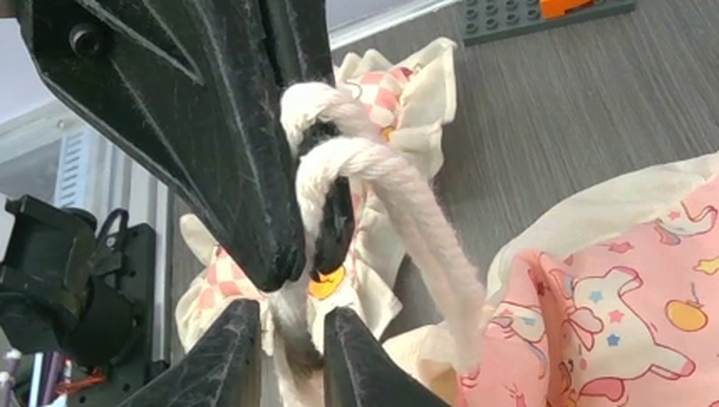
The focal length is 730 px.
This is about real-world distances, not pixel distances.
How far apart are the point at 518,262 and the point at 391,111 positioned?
0.801ft

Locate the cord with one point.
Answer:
[391,181]

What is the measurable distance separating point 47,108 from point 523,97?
49.3cm

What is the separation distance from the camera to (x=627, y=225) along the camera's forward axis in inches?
13.35

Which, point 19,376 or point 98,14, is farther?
point 19,376

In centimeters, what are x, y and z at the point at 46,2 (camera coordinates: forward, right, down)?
(14.1, -6.3, -4.0)

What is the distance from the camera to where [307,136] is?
121 mm

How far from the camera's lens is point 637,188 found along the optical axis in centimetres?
35.3

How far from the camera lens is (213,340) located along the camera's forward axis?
11.7 centimetres

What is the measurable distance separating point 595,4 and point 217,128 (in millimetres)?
502

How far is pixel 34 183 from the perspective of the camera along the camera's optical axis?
70.8cm

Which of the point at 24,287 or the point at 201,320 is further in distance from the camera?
the point at 201,320

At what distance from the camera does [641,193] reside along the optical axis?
13.76 inches

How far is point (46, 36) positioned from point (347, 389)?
9.8cm

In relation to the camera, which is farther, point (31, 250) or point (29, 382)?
point (29, 382)

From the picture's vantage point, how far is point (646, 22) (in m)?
0.549

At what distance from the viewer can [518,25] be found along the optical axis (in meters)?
0.580

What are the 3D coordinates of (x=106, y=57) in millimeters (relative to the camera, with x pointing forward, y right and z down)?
(151, -54, -31)
